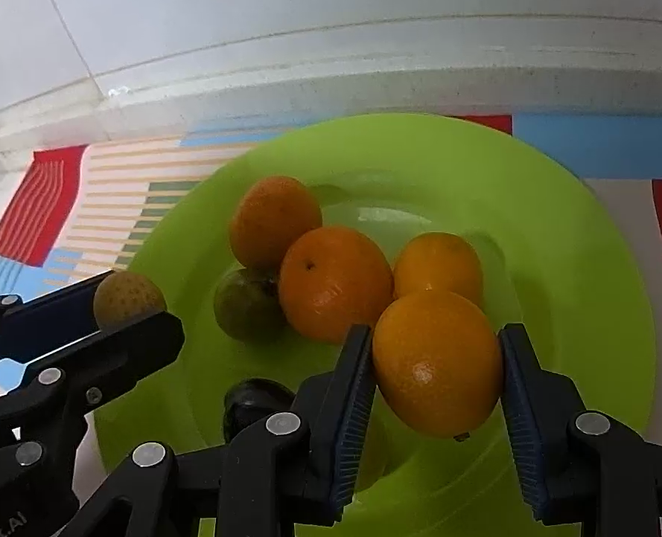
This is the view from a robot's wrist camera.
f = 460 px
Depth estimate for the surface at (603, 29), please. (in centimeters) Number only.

15.9

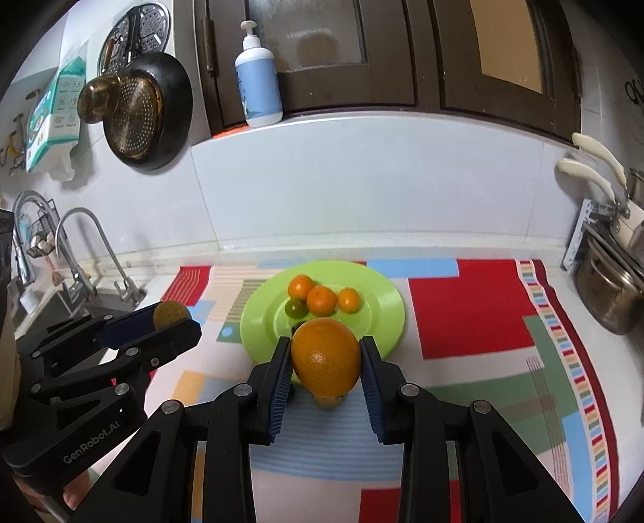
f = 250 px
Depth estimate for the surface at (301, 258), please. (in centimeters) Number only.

42.2

